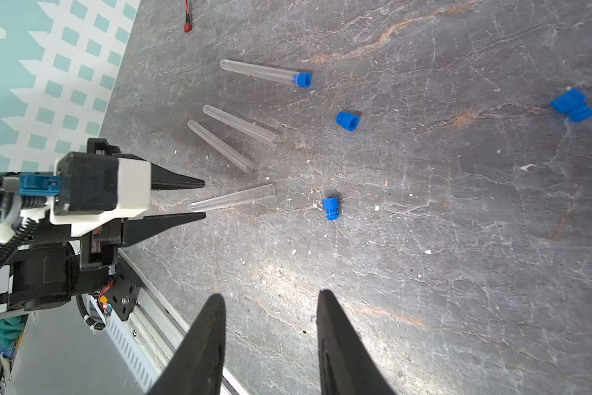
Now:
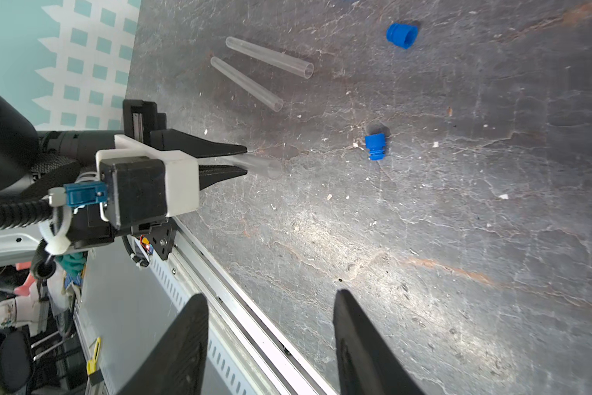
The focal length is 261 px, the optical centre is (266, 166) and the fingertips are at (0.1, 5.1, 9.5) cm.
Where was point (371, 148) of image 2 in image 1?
[328, 209]
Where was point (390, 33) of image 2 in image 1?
[339, 118]
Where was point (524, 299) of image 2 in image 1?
[449, 339]
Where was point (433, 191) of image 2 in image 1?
[377, 247]
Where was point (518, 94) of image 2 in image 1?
[430, 172]
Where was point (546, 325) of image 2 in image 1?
[467, 361]
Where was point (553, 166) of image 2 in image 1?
[458, 228]
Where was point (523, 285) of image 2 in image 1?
[447, 327]
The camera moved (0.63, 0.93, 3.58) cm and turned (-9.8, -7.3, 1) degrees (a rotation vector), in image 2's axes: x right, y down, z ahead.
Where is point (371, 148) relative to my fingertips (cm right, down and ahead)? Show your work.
Same point in image 1: (328, 209)
Lens distortion: small, but non-square pixels can throw off triangulation
Depth by eye ≈ 22.5 cm
Right of the camera ≈ 9.0 cm
Down from the camera ≈ -1.4 cm
From the fingertips = (right, down, depth) − fingertips = (9.0, -1.4, 22.5) − (0.1, 5.1, 9.5) = (8.9, -6.5, 13.0) cm
Between the fingers? no
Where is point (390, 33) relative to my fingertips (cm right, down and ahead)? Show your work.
Same point in image 1: (339, 118)
Lens distortion: small, but non-square pixels can throw off triangulation
Depth by eye ≈ 21.6 cm
Right of the camera ≈ 10.3 cm
Down from the camera ≈ -10.2 cm
From the fingertips = (right, down, depth) − fingertips = (10.3, -10.2, 21.6) − (0.1, 5.1, 9.5) = (10.2, -15.3, 12.1) cm
Between the fingers? no
